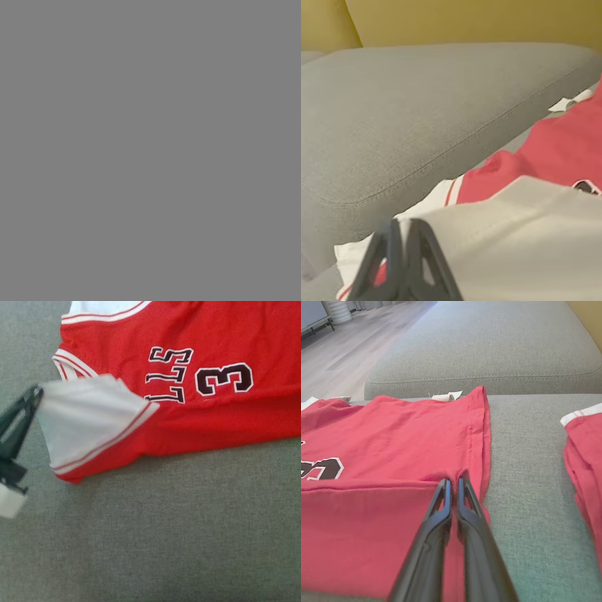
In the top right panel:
**Judging by depth only, is the spot at pixel (376, 182) nearer to the viewer than the spot at pixel (387, 78)? Reply YES or NO.**
YES

**Please report the distance between the lens and the spot at pixel (332, 57). In mm, please. Digits only.**
1291

**Give the depth of the spot at pixel (329, 47) relative to the camera. In mm, please. Digits only.**
1759

